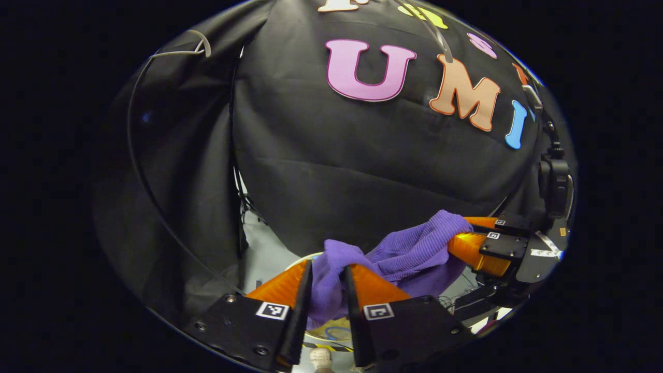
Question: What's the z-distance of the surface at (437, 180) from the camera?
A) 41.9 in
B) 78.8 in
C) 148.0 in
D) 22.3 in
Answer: D) 22.3 in

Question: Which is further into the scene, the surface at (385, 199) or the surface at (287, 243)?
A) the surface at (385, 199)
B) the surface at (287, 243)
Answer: B) the surface at (287, 243)

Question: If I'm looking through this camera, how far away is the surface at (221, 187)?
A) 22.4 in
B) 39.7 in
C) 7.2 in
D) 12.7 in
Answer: A) 22.4 in

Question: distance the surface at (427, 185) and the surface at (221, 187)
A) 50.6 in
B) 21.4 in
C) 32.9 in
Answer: C) 32.9 in

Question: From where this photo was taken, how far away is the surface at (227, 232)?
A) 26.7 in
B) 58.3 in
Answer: A) 26.7 in

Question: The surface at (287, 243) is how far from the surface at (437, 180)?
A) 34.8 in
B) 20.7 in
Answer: A) 34.8 in

